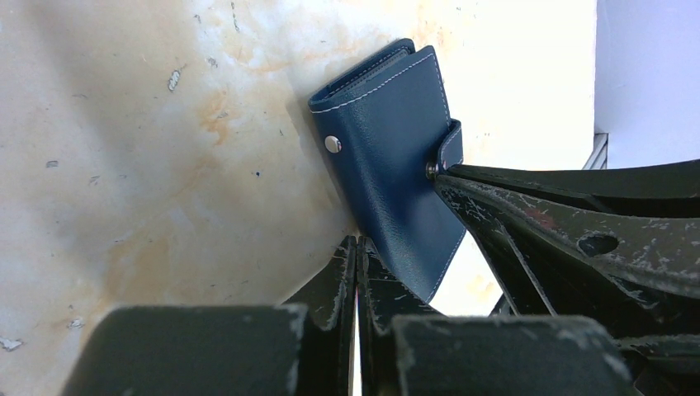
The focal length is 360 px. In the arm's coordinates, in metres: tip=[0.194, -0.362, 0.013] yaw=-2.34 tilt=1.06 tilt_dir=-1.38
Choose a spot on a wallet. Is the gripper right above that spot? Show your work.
Wallet: pixel (390, 134)
Spot straight below the gripper: (355, 244)
Offset right in the picture ≈ 0.006 m
Offset up in the picture ≈ 0.045 m
Picture right, in the arm's axes = (cos(yaw), sin(yaw)) = (cos(-2.34), sin(-2.34)) = (-0.696, -0.718)
Picture up, in the arm's axes = (-sin(yaw), cos(yaw)) = (0.718, -0.696)
Move = offset right × picture right + offset up × picture up = 0.006 × (-0.696, -0.718) + 0.045 × (0.718, -0.696) = (0.028, -0.036) m
Goal = tip + move = (0.194, -0.362) + (0.028, -0.036) = (0.222, -0.398) m
Distance to move = √(0.028² + (-0.036)²) = 0.046 m
Lined up (within 0.02 m)? 0.046 ≥ 0.02, so no
